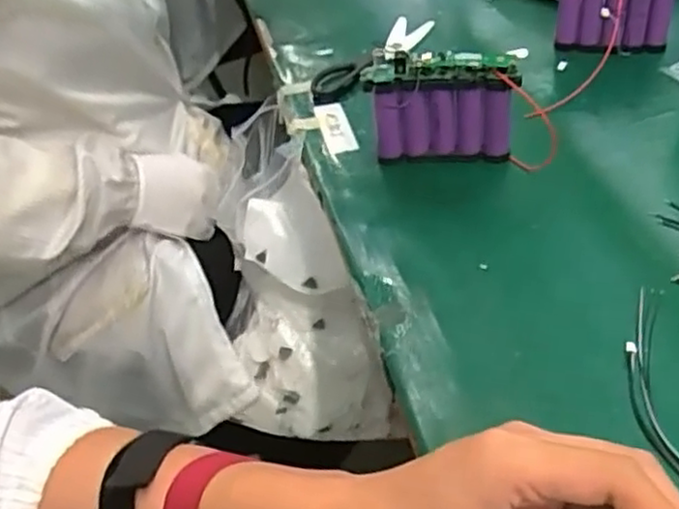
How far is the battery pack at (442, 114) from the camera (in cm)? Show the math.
Edge pixels: (363, 84), (521, 84)
Physical size ~ 12.6 cm
Apparent size = 521 - 363 = 158 px
Focal length ~ 690 px
Depth = focal length * physical size / apparent size = 690 * 12.6 / 158 = 55.0 cm
